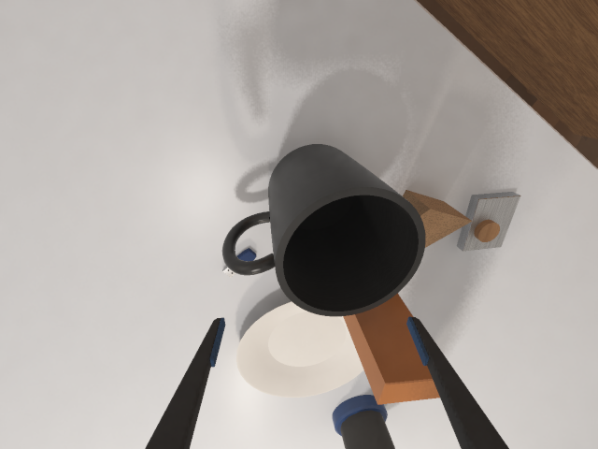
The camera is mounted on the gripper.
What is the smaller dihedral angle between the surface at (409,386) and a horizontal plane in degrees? 1
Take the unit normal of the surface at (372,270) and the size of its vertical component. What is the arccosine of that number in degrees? 89
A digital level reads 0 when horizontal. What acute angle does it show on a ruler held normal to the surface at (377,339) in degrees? 0
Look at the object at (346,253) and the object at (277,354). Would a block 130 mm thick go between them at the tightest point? No.
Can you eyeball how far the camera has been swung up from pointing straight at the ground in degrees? 30
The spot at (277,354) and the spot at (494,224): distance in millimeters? 306
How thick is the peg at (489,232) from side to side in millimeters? 25
